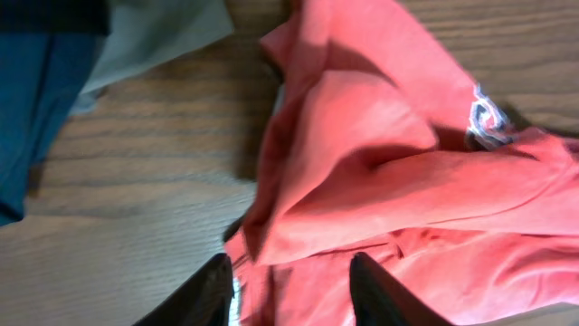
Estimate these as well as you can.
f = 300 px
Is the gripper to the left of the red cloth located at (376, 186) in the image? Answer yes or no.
Yes.
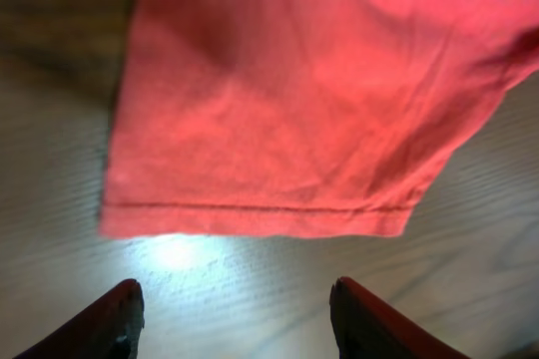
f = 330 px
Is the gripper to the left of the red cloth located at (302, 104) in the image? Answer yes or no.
Yes.
